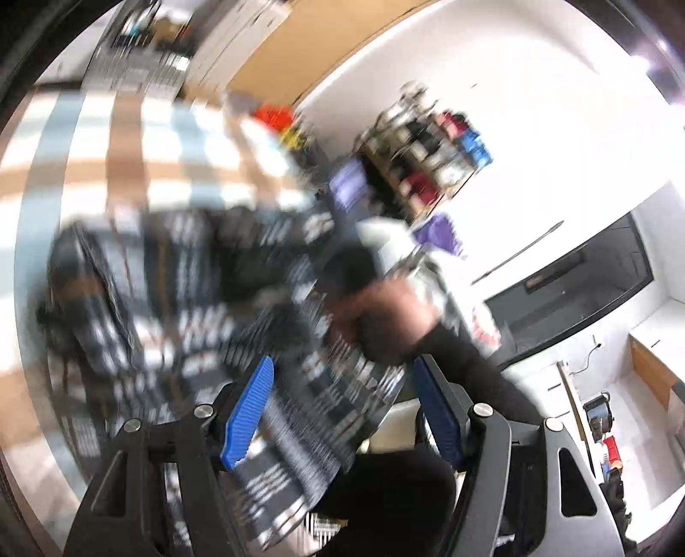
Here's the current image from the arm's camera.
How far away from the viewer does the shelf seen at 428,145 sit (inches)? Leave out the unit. 50.1
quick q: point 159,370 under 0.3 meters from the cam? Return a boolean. True
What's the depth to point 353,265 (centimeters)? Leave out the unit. 29.8
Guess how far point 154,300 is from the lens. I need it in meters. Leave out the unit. 0.234
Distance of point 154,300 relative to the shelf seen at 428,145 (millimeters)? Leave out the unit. 1510
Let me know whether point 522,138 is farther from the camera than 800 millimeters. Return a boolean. True
